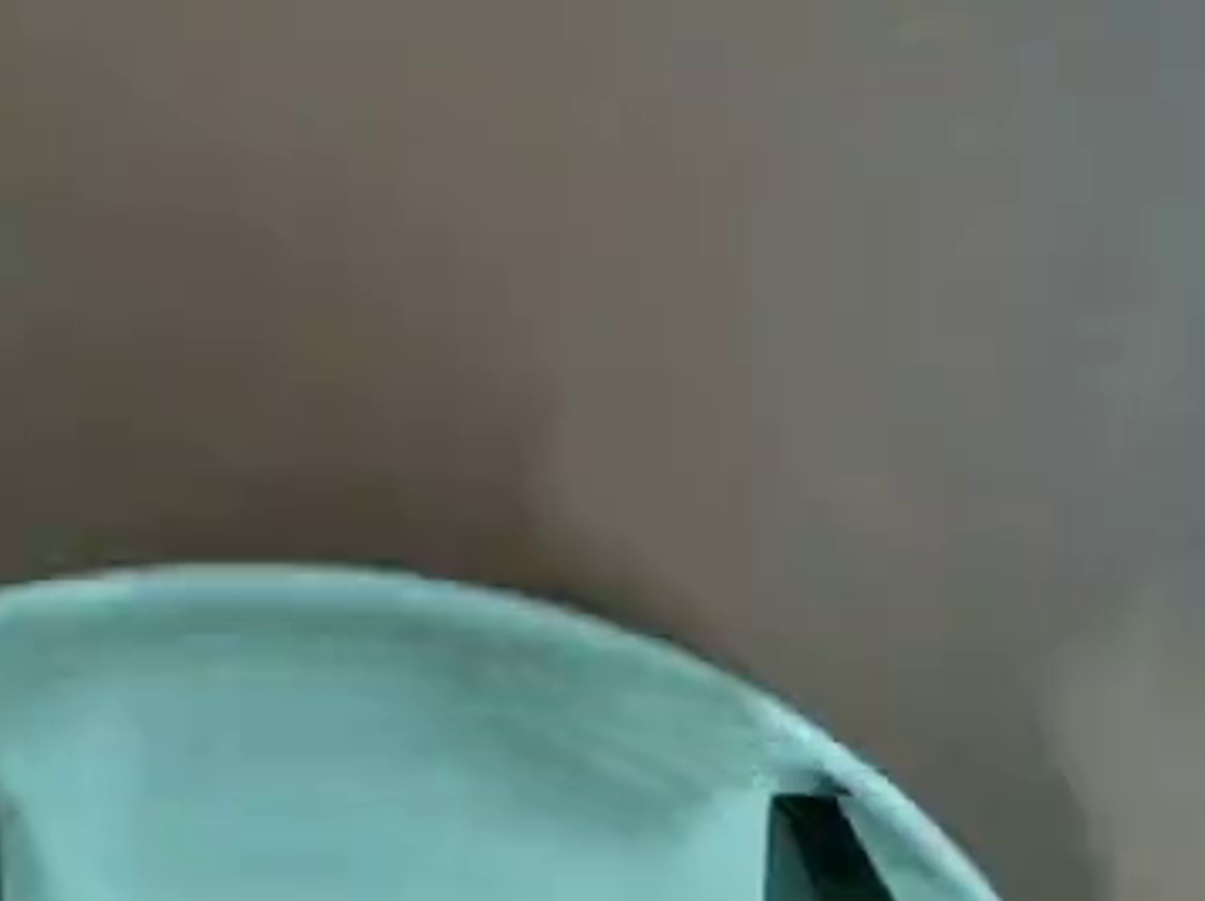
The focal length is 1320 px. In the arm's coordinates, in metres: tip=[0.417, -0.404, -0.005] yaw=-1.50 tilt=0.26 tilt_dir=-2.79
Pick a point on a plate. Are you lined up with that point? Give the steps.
Plate: at (356, 754)
Where the gripper would land: (392, 807)
Offset right in the picture ≈ -0.003 m
Offset up in the picture ≈ 0.013 m
Picture right, in the arm's axes = (cos(yaw), sin(yaw)) = (cos(-1.50), sin(-1.50)) = (0.071, -0.997)
Picture up, in the arm's axes = (-sin(yaw), cos(yaw)) = (0.997, 0.071)
Move = offset right × picture right + offset up × picture up = -0.003 × (0.071, -0.997) + 0.013 × (0.997, 0.071) = (0.013, 0.004) m
Goal = tip + move = (0.417, -0.404) + (0.013, 0.004) = (0.430, -0.400) m
Length of the move = √(0.013² + 0.004²) = 0.014 m
Lined up (within 0.02 m)? 0.014 < 0.02, so yes
